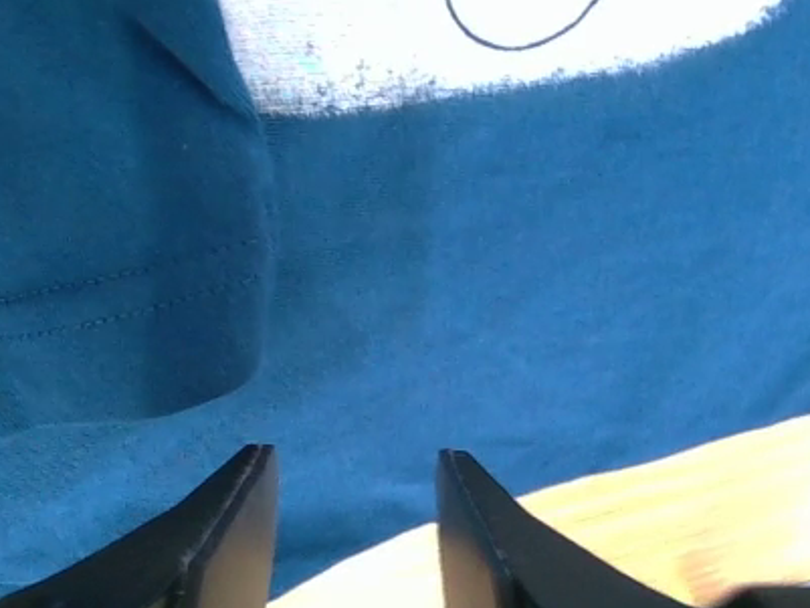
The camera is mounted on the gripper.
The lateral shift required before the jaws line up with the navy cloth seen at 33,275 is 2 in left.
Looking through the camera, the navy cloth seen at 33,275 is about 5 in away.
